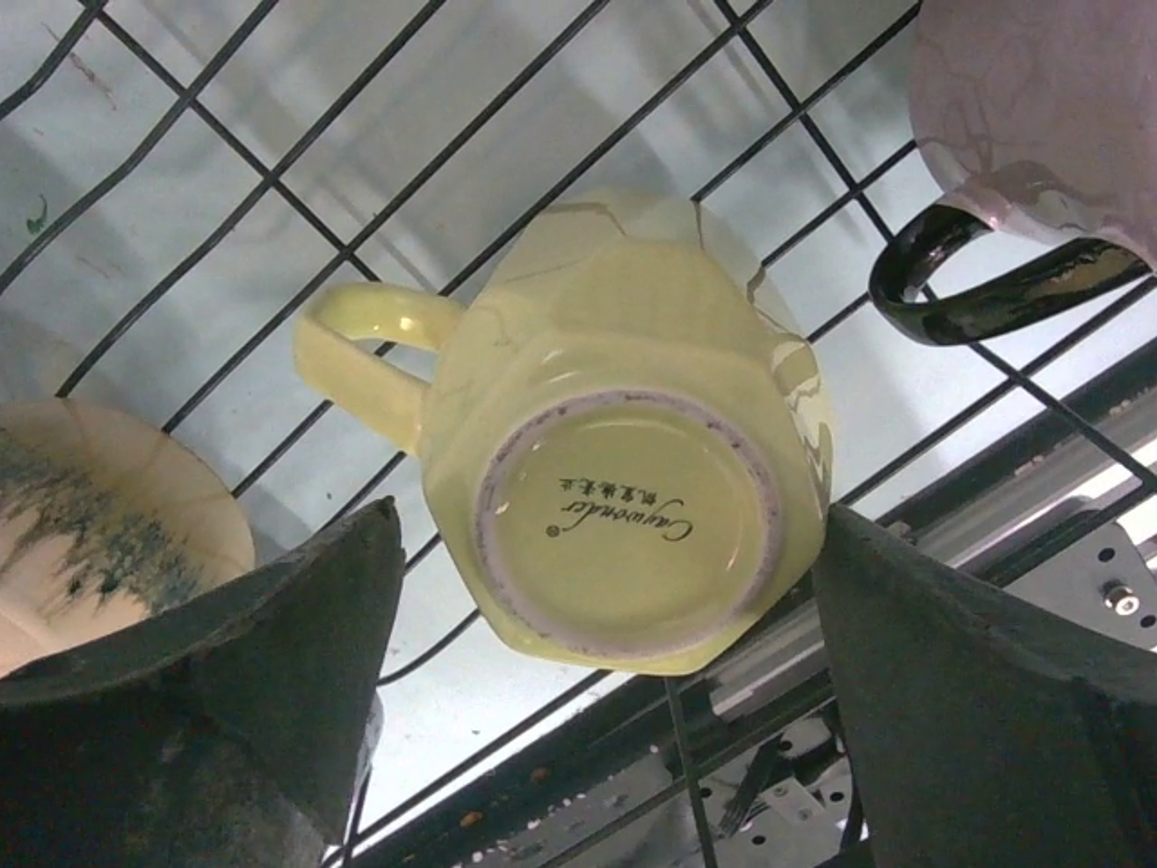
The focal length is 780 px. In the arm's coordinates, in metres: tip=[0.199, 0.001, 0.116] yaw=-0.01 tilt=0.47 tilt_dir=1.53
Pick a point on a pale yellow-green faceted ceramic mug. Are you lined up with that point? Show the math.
Pale yellow-green faceted ceramic mug: at (628, 454)
Spot straight below the gripper: (605, 522)
Error right in the picture ≈ 0.003 m
Error up in the picture ≈ 0.028 m
Picture right, in the arm's axes = (cos(yaw), sin(yaw)) = (cos(-0.01), sin(-0.01)) = (1.000, -0.010)
Picture up, in the arm's axes = (-sin(yaw), cos(yaw)) = (0.010, 1.000)
Move = error right · picture right + error up · picture up = 0.003 · (1.000, -0.010) + 0.028 · (0.010, 1.000) = (0.003, 0.028) m
Target = tip + move = (0.199, 0.001) + (0.003, 0.028) = (0.202, 0.029) m
Length of the move = √(0.003² + 0.028²) = 0.028 m
Lined up (within 0.02 m)? 0.028 ≥ 0.02, so no
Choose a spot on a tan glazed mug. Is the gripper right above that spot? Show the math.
Tan glazed mug: at (24, 525)
Spot straight below the gripper: (605, 522)
Error right in the picture ≈ -0.123 m
Error up in the picture ≈ -0.008 m
Picture right, in the arm's axes = (cos(yaw), sin(yaw)) = (cos(-0.01), sin(-0.01)) = (1.000, -0.010)
Picture up, in the arm's axes = (-sin(yaw), cos(yaw)) = (0.010, 1.000)
Move = error right · picture right + error up · picture up = -0.123 · (1.000, -0.010) + (-0.008) · (0.010, 1.000) = (-0.123, -0.007) m
Target = tip + move = (0.199, 0.001) + (-0.123, -0.007) = (0.076, -0.006) m
Length of the move = √((-0.123)² + (-0.007)²) = 0.123 m
Lined up (within 0.02 m)? 0.123 ≥ 0.02, so no
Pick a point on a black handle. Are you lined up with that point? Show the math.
Black handle: at (1056, 293)
Spot straight below the gripper: (605, 522)
Error right in the picture ≈ 0.088 m
Error up in the picture ≈ 0.041 m
Picture right, in the arm's axes = (cos(yaw), sin(yaw)) = (cos(-0.01), sin(-0.01)) = (1.000, -0.010)
Picture up, in the arm's axes = (-sin(yaw), cos(yaw)) = (0.010, 1.000)
Move = error right · picture right + error up · picture up = 0.088 · (1.000, -0.010) + 0.041 · (0.010, 1.000) = (0.088, 0.040) m
Target = tip + move = (0.199, 0.001) + (0.088, 0.040) = (0.287, 0.041) m
Length of the move = √(0.088² + 0.040²) = 0.097 m
Lined up (within 0.02 m)? 0.097 ≥ 0.02, so no
